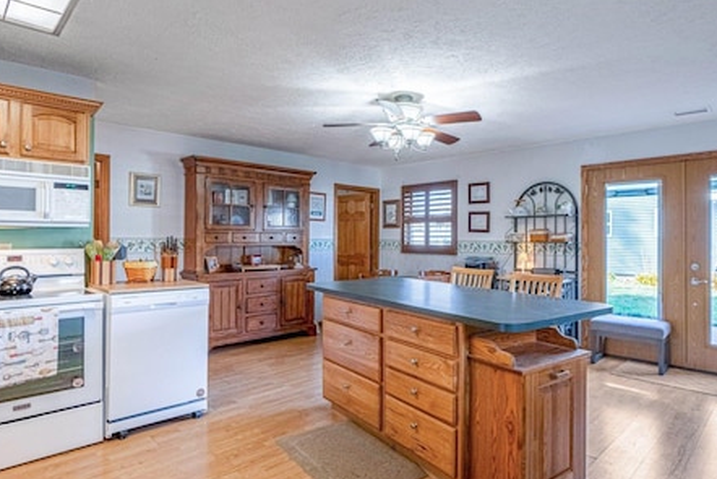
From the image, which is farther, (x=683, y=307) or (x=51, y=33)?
(x=683, y=307)

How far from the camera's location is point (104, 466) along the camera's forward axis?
270cm

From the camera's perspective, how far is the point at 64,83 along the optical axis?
3.40 metres

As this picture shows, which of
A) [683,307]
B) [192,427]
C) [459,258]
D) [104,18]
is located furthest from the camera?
[459,258]

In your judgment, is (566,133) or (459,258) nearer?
(566,133)

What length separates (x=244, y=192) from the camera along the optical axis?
18.1 ft

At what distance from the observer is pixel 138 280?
352 centimetres

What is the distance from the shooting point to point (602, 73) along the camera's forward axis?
2.98 m

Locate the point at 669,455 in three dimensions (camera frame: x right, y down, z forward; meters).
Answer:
(1.90, 1.31, 2.59)

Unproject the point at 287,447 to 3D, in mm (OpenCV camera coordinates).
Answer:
(-429, 1300, 2845)

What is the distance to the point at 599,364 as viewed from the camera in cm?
450

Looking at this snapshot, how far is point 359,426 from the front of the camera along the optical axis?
309 centimetres

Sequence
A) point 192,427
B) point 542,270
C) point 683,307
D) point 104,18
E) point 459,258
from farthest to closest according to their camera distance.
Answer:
point 459,258 > point 542,270 > point 683,307 > point 192,427 > point 104,18

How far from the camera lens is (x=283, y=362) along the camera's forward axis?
4.69 meters

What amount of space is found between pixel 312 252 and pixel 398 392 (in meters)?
4.11

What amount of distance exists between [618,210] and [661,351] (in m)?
1.53

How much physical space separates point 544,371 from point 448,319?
19.2 inches

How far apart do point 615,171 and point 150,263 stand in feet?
15.3

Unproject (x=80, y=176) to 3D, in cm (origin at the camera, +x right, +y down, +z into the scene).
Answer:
(-189, -43, 322)

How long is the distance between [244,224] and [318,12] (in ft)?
11.6

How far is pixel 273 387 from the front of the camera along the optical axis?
3950 mm

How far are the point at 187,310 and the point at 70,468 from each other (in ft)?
3.56

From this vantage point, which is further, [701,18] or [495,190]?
[495,190]
